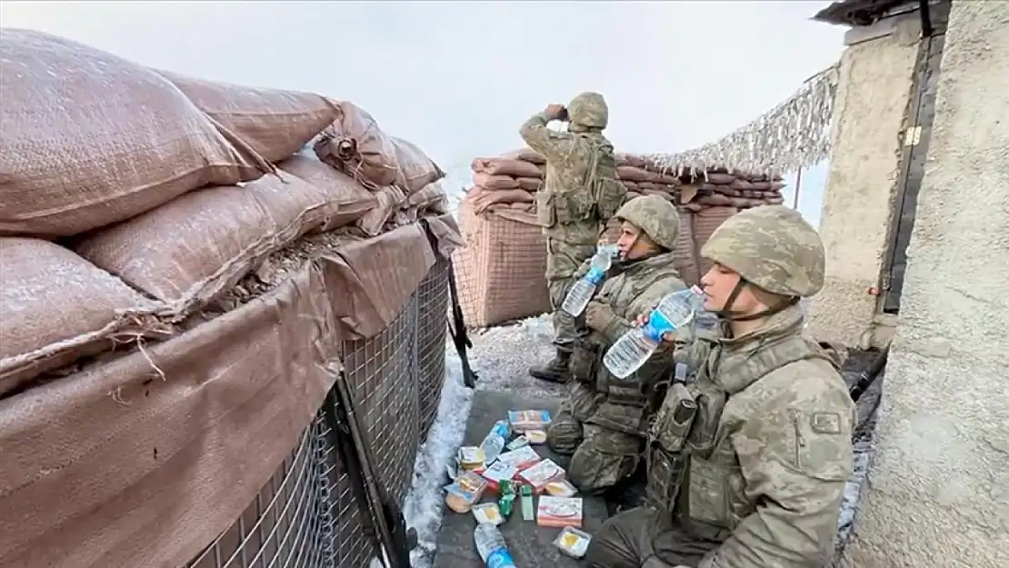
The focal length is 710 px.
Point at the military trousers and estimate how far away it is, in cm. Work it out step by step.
Location: (563, 284)
Endpoints: (561, 350), (565, 242)
Apparent span = √((565 − 561)² + (350 − 242)²) = 108 px
True span ≈ 59.7 cm
Distance = focal length × true span / apparent span = 710 × 59.7 / 108 = 392.5 cm
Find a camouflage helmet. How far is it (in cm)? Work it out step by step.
Location: (770, 250)
Endpoints: (714, 231), (823, 268)
Apparent span = √((823 − 714)² + (268 − 231)²) = 115 px
True span ≈ 27.5 cm
Distance = focal length × true span / apparent span = 710 × 27.5 / 115 = 169.8 cm
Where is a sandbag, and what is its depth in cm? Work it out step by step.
Location: (207, 237)
Endpoints: (100, 267), (330, 201)
Apparent span = √((330 − 100)² + (267 − 201)²) = 239 px
True span ≈ 40.4 cm
Distance = focal length × true span / apparent span = 710 × 40.4 / 239 = 120.0 cm
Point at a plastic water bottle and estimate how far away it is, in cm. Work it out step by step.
Location: (653, 332)
Endpoints: (609, 370), (700, 290)
Apparent span = √((700 − 609)² + (370 − 290)²) = 121 px
True span ≈ 35.2 cm
Distance = focal length × true span / apparent span = 710 × 35.2 / 121 = 206.5 cm
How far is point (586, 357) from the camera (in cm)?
297.6
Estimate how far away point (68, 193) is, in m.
1.015
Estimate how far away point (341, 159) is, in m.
1.930
